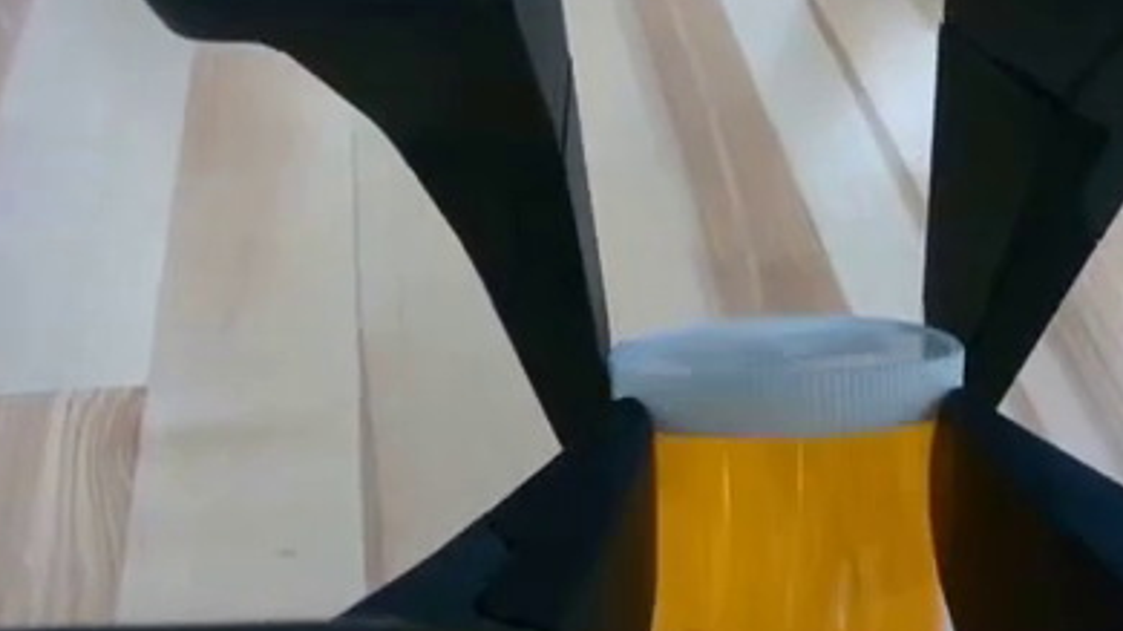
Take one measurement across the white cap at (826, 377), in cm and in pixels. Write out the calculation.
Real size ≈ 4.0 cm
Opposite edges: (614, 377), (960, 377)
Size in pixels = 960 - 614 = 346 px
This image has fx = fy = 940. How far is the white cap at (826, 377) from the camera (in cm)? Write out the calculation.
Depth = focal length × real size / size in pixels = 940 × 4.0 / 346 = 10.9 cm
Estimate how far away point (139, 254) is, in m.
0.222
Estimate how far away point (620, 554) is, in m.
0.079
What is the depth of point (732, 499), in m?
0.105
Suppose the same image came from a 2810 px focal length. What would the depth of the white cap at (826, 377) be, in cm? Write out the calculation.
Depth = focal length × real size / size in pixels = 2810 × 4.0 / 346 = 32.5 cm
